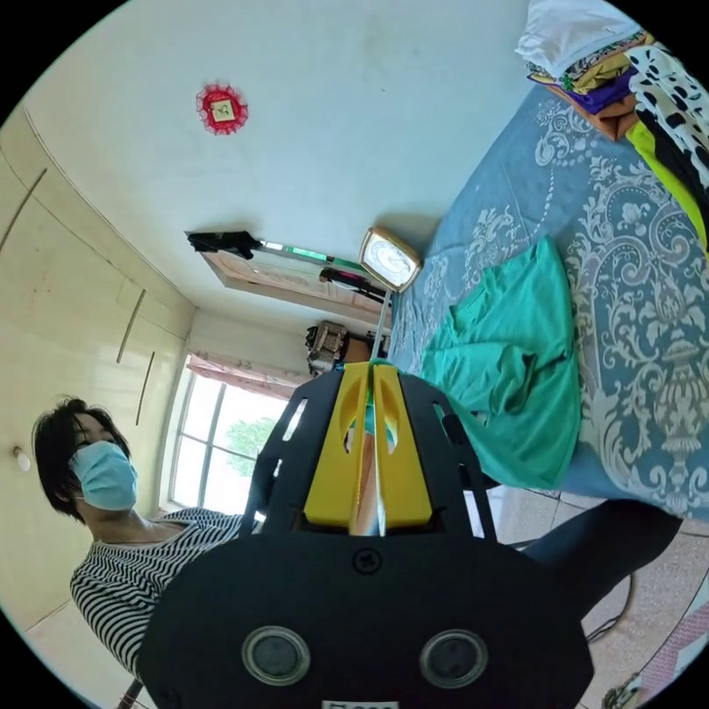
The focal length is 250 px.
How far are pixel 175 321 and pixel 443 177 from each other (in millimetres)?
4885

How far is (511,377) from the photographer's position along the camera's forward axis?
460 mm

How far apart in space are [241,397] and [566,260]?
507.7cm

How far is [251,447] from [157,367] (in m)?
2.371

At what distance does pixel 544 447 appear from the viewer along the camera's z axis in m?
0.322

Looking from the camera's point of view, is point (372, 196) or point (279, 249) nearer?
point (372, 196)

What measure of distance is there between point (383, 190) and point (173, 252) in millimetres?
2830

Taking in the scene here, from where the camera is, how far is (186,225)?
6.509ft

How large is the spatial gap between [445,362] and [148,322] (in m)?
4.523

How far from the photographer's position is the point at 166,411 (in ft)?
13.508

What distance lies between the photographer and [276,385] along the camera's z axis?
4.394 metres

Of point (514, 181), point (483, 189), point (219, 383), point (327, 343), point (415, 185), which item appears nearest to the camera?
point (514, 181)

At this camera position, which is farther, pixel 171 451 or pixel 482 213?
pixel 171 451

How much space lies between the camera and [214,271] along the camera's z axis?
2.929m

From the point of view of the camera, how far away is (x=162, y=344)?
377.0 cm

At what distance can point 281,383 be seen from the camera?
4.395 m

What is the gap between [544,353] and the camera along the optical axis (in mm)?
388

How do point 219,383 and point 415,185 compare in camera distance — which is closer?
point 415,185

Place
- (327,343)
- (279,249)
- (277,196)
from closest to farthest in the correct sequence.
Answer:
(277,196) < (279,249) < (327,343)

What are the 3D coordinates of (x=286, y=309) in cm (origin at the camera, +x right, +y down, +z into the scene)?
(-105.1, -70.4, 370.6)

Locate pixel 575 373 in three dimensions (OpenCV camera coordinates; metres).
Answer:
(0.371, 0.025, 0.311)

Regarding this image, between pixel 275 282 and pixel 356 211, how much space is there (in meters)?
1.888

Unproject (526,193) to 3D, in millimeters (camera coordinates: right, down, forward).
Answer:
(512, -505, 550)
